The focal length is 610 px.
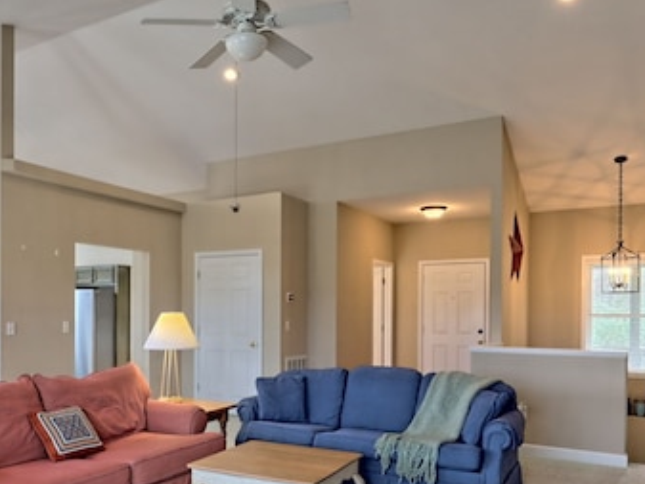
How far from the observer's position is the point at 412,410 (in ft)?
14.5

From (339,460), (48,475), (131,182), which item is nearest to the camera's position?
(48,475)

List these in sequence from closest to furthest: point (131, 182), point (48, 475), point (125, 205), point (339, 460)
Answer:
point (48, 475), point (339, 460), point (125, 205), point (131, 182)

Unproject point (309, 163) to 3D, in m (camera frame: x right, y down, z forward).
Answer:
(-0.18, -0.91, 7.46)

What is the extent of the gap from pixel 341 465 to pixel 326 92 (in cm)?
410

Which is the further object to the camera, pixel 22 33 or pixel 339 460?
pixel 22 33

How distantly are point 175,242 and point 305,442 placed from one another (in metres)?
3.89

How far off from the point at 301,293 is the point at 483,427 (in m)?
3.60

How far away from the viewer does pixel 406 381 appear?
453 centimetres

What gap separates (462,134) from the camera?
6605mm

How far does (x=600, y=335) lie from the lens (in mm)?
8480

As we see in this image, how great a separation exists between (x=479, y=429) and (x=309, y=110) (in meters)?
4.00

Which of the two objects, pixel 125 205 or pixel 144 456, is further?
pixel 125 205

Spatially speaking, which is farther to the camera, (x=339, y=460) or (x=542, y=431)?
(x=542, y=431)

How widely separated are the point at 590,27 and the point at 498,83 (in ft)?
3.22

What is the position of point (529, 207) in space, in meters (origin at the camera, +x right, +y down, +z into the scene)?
(2.77, -0.43, 8.80)

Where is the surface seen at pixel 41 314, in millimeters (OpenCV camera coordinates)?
(-2672, 687, 5545)

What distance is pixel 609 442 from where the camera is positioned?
17.4 feet

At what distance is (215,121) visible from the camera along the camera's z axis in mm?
7145

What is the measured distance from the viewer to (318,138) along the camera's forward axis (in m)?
7.28

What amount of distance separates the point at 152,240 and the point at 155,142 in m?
1.31

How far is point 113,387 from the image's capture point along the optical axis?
400cm

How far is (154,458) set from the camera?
342cm
